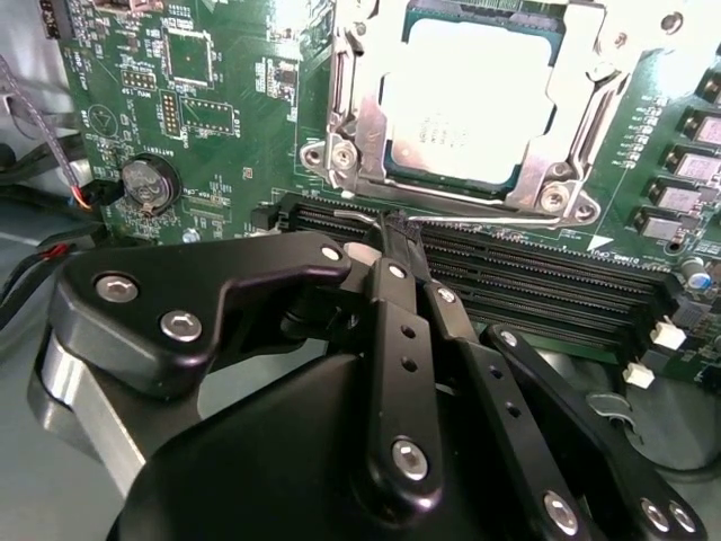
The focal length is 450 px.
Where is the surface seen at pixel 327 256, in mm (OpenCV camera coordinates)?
(-8, -3, 110)

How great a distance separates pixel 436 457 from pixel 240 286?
0.157 feet

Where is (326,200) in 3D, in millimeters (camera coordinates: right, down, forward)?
(-12, -25, 166)

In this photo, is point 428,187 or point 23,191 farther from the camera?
point 23,191

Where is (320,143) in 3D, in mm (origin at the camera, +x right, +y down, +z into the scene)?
(-13, -43, 155)

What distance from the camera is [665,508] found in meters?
0.079

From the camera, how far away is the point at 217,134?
16.2 centimetres

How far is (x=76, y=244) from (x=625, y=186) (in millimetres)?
216

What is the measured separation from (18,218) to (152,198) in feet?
0.304

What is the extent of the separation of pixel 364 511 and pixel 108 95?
0.169 m

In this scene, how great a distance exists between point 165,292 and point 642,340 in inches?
6.05

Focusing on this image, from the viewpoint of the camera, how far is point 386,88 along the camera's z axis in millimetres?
133

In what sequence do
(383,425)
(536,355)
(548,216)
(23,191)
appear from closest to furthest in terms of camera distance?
1. (383,425)
2. (536,355)
3. (548,216)
4. (23,191)

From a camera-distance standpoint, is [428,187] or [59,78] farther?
[59,78]

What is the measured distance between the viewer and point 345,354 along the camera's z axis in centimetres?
9.1

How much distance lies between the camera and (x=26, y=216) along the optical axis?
217 mm

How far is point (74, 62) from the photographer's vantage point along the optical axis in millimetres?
159

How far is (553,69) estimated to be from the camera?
0.397 feet

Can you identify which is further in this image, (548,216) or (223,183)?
(223,183)

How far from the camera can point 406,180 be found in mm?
149

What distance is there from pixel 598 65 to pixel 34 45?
203mm

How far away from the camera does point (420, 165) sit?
0.143 m

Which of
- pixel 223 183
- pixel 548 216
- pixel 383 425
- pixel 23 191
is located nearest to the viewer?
pixel 383 425
